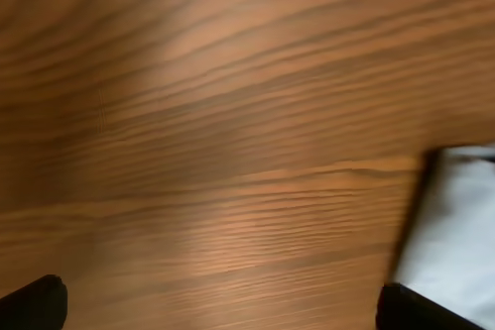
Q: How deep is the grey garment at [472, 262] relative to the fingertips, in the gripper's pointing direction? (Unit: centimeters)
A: 14.4 cm
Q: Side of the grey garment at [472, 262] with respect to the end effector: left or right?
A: right
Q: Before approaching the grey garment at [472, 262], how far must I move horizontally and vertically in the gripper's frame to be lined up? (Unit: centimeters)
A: right by 21.0 cm, down by 11.2 cm
